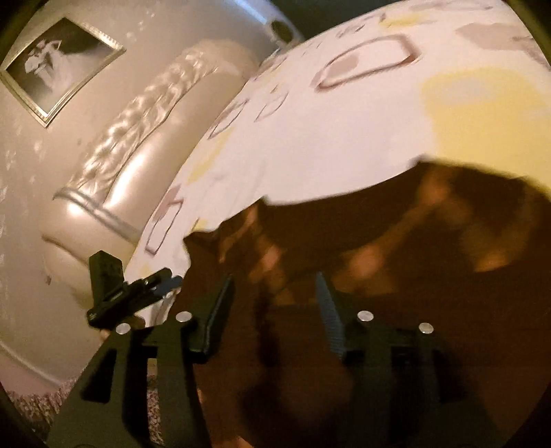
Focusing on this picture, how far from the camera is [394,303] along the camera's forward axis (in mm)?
113

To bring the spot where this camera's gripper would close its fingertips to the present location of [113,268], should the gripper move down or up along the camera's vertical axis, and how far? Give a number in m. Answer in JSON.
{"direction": "down", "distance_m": 0.035}

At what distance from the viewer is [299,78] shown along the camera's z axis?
0.576 m

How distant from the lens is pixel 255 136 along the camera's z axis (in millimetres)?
511

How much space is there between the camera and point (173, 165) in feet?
3.200

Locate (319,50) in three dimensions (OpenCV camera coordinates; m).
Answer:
(0.184, -0.731, 0.669)

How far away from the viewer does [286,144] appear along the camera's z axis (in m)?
0.370

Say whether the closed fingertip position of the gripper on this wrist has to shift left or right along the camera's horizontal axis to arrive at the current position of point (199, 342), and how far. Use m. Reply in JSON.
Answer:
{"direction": "left", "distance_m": 0.029}

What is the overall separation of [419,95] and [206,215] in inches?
18.12

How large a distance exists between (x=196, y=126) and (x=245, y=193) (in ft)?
3.076

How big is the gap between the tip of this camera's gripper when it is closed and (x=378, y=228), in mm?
94

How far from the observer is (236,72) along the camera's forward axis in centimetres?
123.2

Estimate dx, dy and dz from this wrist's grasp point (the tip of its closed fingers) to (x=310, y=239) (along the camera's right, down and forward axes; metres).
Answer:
(0.033, -0.020, 0.080)

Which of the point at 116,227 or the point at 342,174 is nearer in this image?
the point at 342,174

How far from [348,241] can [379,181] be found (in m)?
0.071

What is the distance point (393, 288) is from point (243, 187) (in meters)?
0.328

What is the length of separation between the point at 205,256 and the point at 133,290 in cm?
12.8

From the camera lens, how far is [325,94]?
38.0 centimetres

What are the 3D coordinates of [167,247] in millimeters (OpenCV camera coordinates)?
(-304, 69, 540)

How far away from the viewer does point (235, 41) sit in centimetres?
132.8

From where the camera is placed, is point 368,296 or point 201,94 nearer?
point 368,296

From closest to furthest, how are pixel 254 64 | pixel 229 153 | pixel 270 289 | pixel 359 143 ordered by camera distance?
pixel 270 289 → pixel 359 143 → pixel 229 153 → pixel 254 64

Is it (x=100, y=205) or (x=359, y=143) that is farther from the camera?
(x=100, y=205)

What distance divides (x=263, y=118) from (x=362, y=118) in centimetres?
36.6

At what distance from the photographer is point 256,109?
26.66 inches

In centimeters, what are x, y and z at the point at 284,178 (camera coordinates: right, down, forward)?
(1.3, -6.6, 31.2)

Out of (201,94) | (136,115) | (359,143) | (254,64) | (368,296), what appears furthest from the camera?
(254,64)
